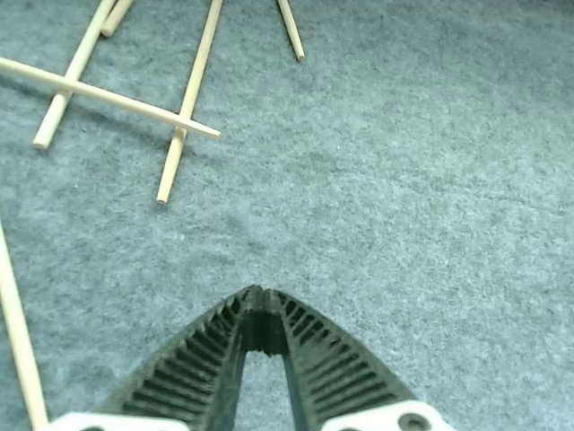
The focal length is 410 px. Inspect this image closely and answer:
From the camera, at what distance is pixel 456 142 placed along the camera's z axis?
9.69 inches

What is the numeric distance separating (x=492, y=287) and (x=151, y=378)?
18.7 centimetres

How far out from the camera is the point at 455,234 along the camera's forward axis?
0.722 ft

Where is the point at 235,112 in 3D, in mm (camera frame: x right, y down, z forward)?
(-26, -54, 218)

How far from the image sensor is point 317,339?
0.10 metres

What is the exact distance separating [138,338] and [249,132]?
114mm

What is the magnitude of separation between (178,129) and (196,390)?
0.15 m

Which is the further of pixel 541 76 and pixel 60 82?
pixel 541 76

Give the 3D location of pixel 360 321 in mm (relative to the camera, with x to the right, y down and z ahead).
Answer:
(35, 50, 188)

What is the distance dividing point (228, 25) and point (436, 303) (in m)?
0.19

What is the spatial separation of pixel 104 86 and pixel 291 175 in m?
0.10

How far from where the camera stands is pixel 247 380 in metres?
0.17

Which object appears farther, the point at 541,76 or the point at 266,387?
the point at 541,76

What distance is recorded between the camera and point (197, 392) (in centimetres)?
8.2

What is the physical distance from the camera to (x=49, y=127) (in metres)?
0.19

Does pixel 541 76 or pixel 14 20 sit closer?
pixel 14 20

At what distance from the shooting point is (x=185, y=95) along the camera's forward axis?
8.34 inches

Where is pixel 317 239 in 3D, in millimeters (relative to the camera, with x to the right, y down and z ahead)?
(17, 13, 198)

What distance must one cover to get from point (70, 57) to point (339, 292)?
0.18m

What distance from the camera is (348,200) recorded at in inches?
8.35

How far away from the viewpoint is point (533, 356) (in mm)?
201
